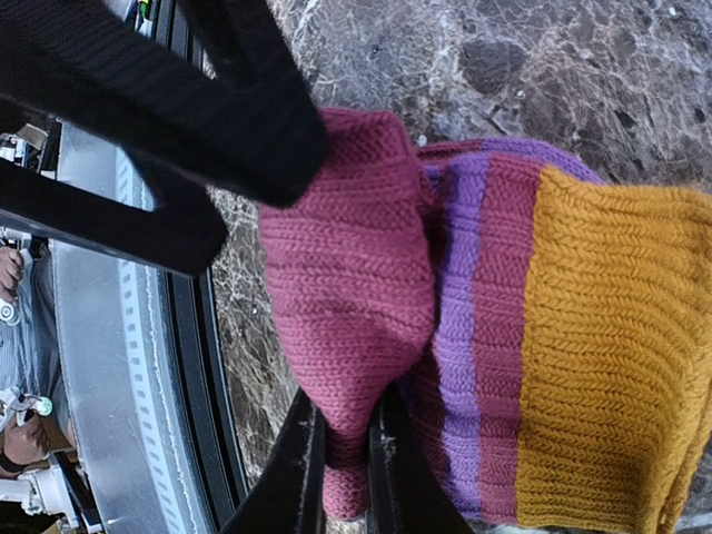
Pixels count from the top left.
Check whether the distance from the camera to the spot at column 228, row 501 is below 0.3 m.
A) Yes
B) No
A)
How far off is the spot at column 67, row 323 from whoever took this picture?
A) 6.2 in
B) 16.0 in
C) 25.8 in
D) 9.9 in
B)
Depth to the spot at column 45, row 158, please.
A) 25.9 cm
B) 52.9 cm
B)
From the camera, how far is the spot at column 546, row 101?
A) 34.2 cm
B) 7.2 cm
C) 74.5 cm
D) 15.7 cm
B)
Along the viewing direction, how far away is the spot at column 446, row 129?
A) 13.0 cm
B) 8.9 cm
B)
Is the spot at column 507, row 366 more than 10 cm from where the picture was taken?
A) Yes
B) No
B)
